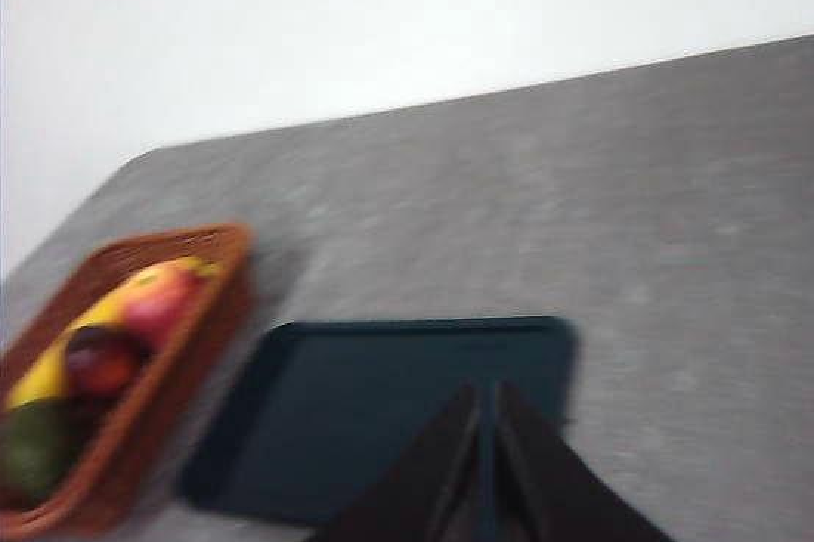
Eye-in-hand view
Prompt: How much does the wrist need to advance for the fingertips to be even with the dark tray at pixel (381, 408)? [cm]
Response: 28.1 cm

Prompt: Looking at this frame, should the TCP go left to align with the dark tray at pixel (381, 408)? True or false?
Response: true

